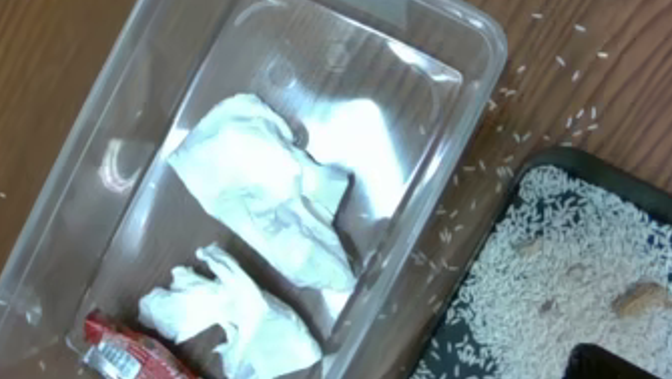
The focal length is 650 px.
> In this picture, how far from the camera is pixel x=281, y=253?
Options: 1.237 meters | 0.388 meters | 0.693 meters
0.388 meters
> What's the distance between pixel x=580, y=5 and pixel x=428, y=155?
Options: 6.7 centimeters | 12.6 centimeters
12.6 centimeters
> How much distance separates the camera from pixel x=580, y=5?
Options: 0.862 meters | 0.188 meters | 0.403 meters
0.403 meters
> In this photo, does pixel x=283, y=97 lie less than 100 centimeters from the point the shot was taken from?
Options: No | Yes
Yes
